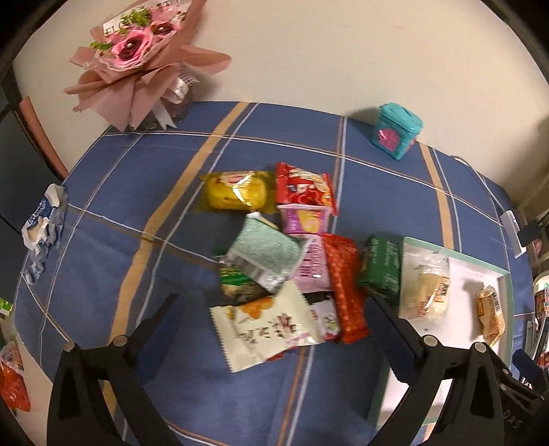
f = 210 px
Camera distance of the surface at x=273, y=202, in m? Approx. 0.26 m
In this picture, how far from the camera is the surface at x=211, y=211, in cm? Approx. 28 cm
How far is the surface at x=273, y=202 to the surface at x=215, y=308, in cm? Approx. 14 cm
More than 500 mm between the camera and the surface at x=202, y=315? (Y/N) N
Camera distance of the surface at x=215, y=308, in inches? Approx. 8 in
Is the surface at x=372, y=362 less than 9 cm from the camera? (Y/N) N
